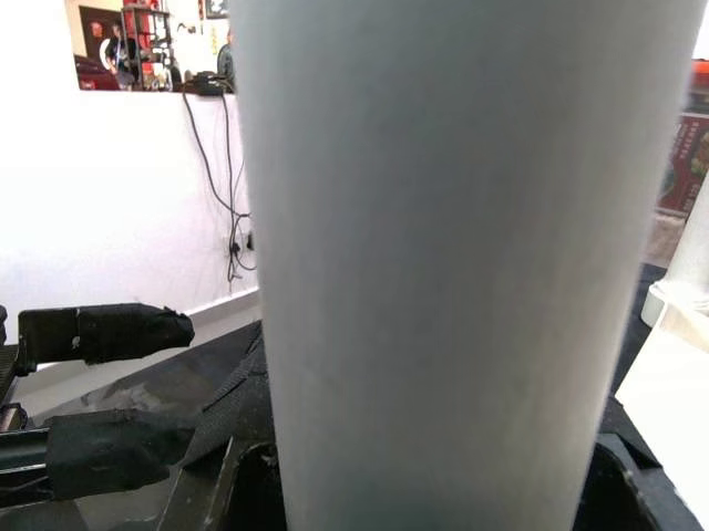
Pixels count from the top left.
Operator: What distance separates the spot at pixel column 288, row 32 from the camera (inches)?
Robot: I'd say 1.8 in.
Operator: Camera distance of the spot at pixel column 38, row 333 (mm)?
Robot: About 216 mm from the camera.
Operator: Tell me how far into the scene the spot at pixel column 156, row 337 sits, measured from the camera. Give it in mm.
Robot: Depth: 271 mm.
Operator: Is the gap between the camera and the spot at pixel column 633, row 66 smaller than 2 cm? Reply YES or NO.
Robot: NO
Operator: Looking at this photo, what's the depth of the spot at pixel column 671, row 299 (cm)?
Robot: Somewhere near 43.5 cm.
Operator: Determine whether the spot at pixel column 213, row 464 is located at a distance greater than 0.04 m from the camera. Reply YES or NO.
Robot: YES
